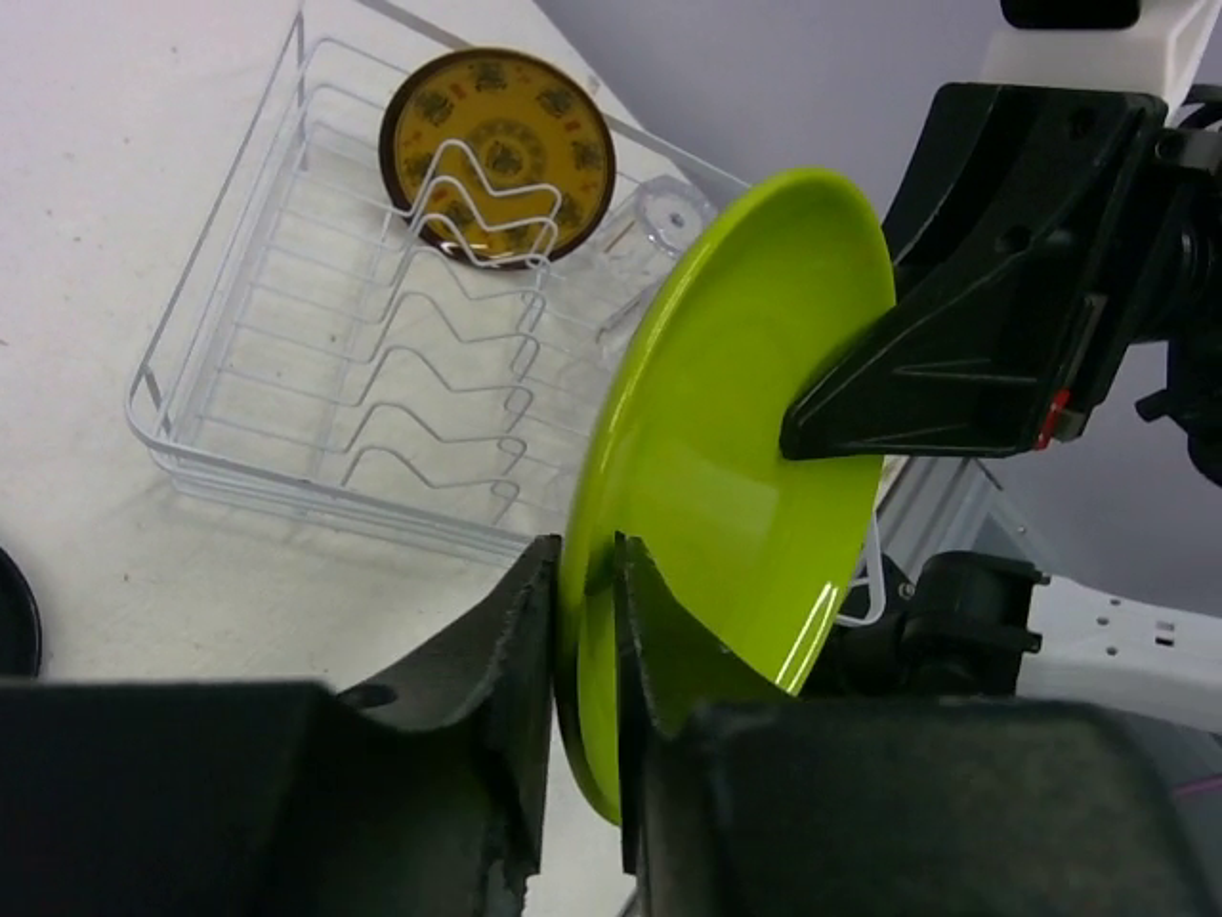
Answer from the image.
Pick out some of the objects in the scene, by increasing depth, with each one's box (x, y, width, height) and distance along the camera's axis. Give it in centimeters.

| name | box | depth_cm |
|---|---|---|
| black round object | [0, 550, 42, 126] | 31.9 |
| white wire dish rack | [128, 0, 619, 564] | 45.0 |
| brown patterned plate | [380, 48, 235, 219] | 45.8 |

